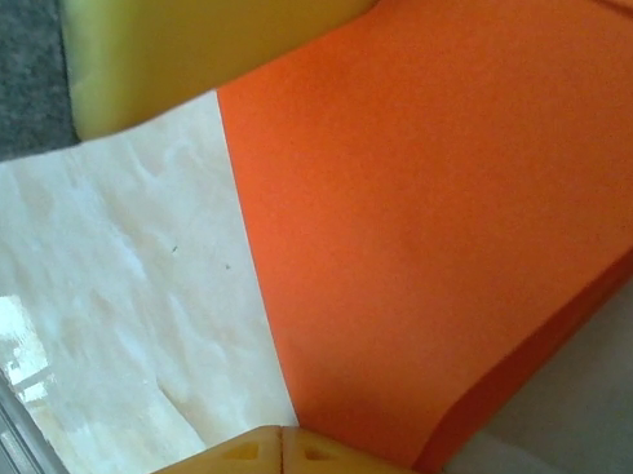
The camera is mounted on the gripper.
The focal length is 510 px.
Input: How far is the sheet at x=447, y=204 from me, looking through this camera in millimetres? No need to be exact.
Output: 64 millimeters
Input: How far is the surface at x=194, y=127 from me, looking through this camera in millimetres? No need to be exact.
Output: 93 millimeters
Input: How far is the surface at x=222, y=106 from me, looking through this camera in millimetres? No need to be exact.
Output: 84 millimeters
Input: How far is the surface at x=557, y=452 from me, looking through this camera in millimetres? No need to be exact.
Output: 62 millimeters
Input: How far is the surface at x=167, y=211 from me, looking through this camera in millimetres? No need to be exact.
Output: 104 millimeters
Input: How far is the surface at x=372, y=280 from me, looking through this camera in millimetres? No need to be exact.
Output: 73 millimeters
Input: Okay, how far behind the surface at x=605, y=145 does the surface at x=17, y=278 sit in millimetres? No need to be exact.
Output: 117 millimeters
